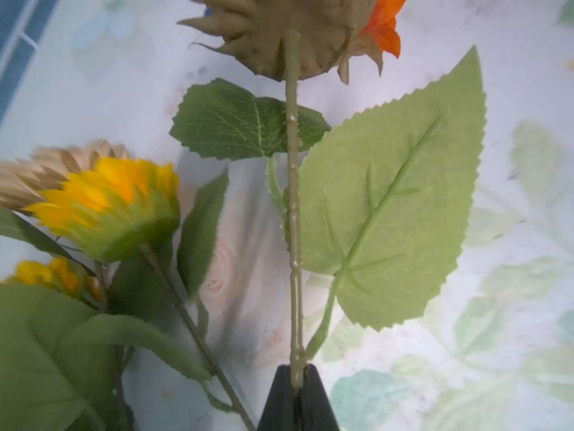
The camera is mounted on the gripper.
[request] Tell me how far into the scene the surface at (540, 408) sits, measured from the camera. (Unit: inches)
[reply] 4.7
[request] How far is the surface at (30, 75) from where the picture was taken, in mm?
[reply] 281
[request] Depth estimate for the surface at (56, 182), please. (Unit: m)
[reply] 0.122
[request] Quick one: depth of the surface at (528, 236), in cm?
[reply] 13.9
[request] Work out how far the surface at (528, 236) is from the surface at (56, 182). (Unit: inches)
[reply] 10.2
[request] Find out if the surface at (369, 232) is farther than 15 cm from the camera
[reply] No
